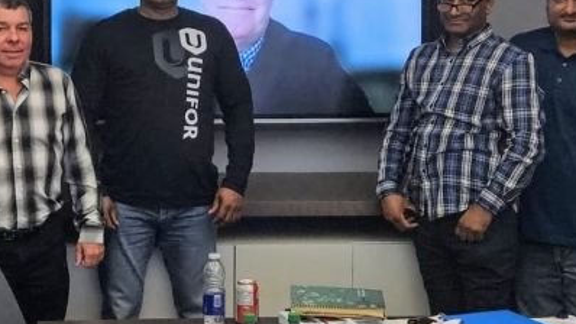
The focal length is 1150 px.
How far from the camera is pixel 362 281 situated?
447cm

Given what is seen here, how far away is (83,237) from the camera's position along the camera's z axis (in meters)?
3.65

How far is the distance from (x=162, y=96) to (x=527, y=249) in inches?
52.9

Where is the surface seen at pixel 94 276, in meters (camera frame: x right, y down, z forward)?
(-0.73, 0.44, 4.32)

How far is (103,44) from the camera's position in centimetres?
396

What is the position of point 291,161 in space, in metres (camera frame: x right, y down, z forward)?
(0.01, 0.00, 4.99)

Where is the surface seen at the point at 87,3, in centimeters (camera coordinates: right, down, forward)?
(-83, -65, 465)

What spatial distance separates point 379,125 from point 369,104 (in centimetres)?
11

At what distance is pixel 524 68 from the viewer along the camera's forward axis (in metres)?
3.76

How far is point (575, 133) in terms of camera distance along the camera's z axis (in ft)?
12.6

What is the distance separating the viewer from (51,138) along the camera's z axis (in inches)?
140

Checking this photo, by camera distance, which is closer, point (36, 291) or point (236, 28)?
point (36, 291)

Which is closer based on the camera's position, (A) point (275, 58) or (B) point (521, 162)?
(B) point (521, 162)

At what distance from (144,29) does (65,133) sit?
532 millimetres

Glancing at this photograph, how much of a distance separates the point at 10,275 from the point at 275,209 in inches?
44.4

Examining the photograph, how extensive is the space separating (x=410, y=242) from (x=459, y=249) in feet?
2.10

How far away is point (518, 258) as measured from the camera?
4014 mm

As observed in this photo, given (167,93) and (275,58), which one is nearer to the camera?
(167,93)

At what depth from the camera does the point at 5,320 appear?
305 centimetres

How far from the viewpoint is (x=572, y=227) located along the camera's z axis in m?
3.86

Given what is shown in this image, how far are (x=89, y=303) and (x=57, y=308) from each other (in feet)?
2.10
